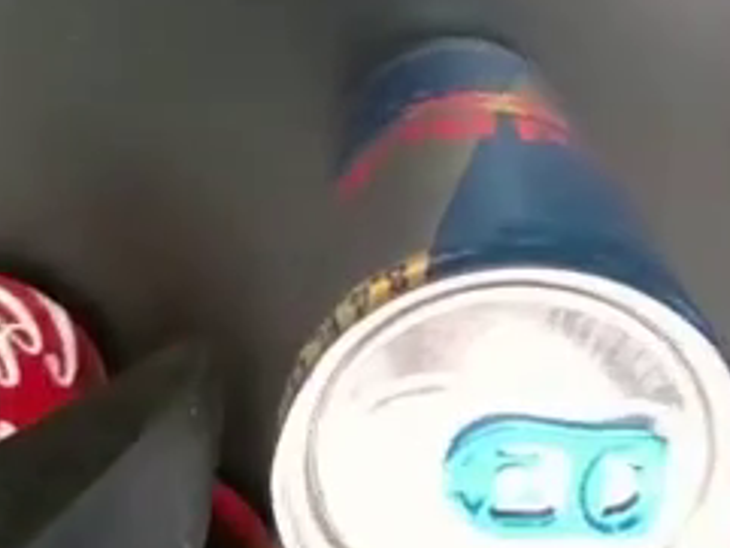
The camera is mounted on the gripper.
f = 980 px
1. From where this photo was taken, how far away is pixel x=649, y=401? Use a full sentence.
Along the camera's viewing axis, pixel x=649, y=401 is 10.5 centimetres out.
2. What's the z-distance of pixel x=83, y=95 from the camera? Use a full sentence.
The depth of pixel x=83, y=95 is 22.5 centimetres.
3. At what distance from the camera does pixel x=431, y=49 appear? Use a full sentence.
Along the camera's viewing axis, pixel x=431, y=49 is 20.8 centimetres out.
